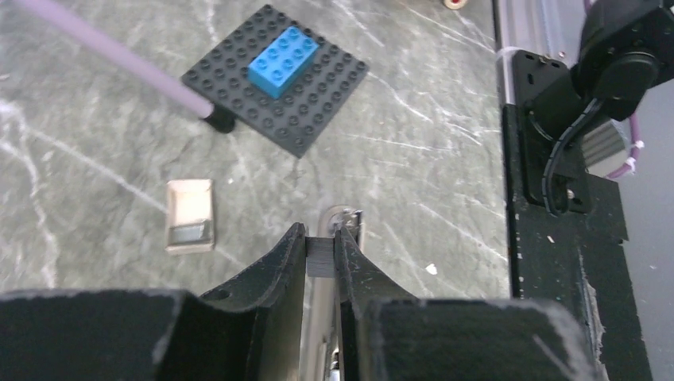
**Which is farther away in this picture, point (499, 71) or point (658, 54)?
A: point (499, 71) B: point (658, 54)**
A

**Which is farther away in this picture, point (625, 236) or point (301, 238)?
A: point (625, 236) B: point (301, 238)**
A

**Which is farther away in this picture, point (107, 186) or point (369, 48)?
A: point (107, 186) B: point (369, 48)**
B

